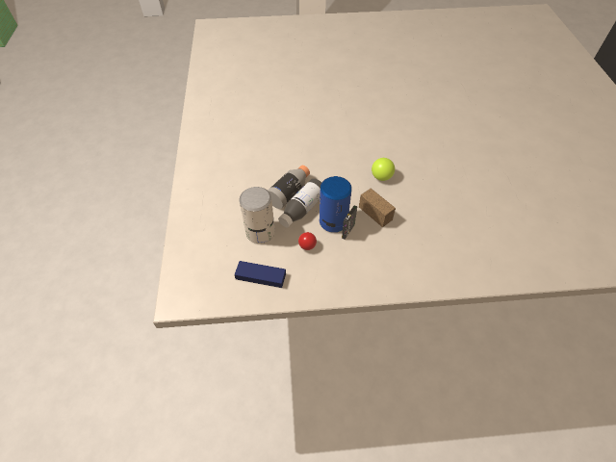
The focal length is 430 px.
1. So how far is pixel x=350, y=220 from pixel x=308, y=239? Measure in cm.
10.2 cm.
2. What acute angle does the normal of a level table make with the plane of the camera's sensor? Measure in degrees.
54°.
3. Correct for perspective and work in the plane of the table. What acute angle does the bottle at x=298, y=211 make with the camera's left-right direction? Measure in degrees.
54°.
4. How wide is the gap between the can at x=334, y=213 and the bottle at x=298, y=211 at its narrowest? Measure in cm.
2.3 cm.
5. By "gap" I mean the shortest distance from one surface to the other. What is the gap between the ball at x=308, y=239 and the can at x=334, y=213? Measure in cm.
3.8 cm.
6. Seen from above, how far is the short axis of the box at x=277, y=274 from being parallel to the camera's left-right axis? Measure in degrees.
78°.
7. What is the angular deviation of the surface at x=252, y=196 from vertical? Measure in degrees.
90°.
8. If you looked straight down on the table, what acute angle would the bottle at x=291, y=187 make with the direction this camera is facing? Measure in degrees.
37°.
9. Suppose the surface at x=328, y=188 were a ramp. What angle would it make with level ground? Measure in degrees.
2°.
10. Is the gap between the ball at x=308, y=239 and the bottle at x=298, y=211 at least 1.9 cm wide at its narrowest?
Yes.
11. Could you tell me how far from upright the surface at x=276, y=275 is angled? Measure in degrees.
90°.
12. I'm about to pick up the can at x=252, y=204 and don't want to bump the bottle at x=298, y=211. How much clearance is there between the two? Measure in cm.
1.2 cm.
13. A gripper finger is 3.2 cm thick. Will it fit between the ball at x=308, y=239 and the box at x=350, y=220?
Yes.
